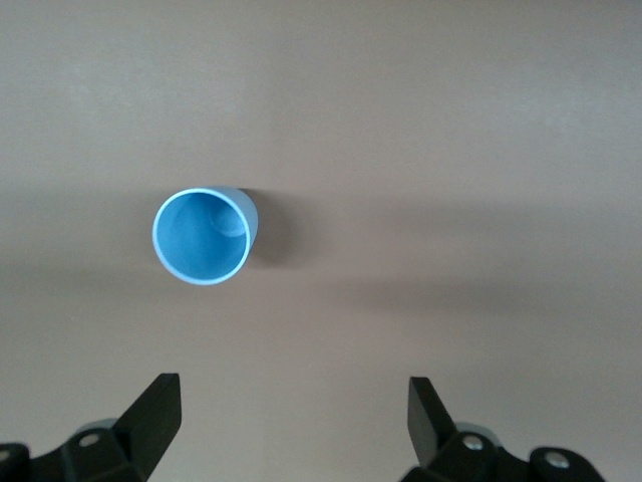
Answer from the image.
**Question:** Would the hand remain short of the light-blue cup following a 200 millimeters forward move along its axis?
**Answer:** yes

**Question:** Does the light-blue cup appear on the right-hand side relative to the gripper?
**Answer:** no

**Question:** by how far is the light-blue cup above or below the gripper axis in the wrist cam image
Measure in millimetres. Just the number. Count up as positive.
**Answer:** 44

